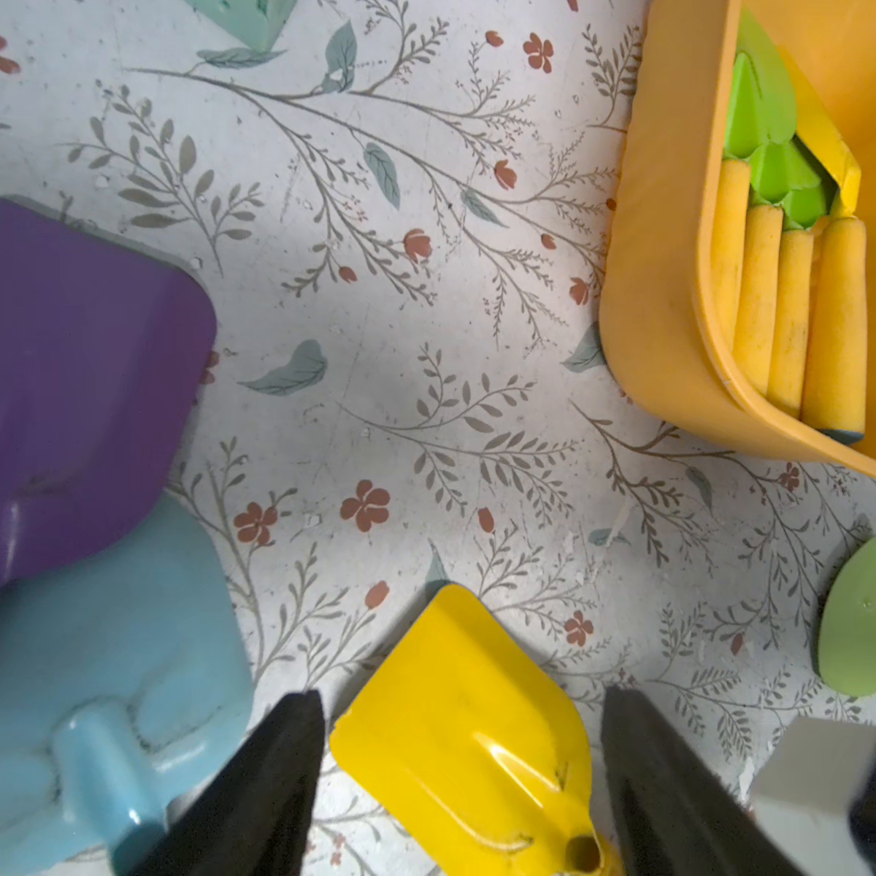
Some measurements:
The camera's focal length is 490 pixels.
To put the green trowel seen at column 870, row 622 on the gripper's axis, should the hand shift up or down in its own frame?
down
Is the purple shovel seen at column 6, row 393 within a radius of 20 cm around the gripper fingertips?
yes
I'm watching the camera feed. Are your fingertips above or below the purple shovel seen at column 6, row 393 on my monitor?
below
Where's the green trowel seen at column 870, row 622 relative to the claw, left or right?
right
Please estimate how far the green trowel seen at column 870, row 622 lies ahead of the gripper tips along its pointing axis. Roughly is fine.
roughly 6 in
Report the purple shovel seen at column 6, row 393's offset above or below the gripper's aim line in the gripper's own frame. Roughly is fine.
2 in up
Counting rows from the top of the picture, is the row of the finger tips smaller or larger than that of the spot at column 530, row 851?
smaller
